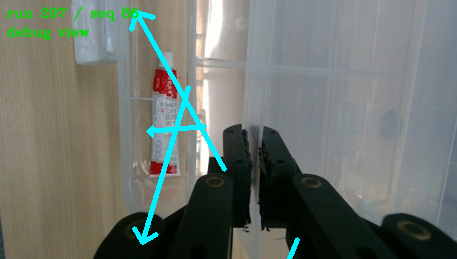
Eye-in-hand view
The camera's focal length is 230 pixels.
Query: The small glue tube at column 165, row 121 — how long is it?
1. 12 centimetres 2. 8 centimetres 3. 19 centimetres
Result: 1
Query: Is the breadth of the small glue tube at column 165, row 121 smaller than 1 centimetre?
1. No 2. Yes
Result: 1
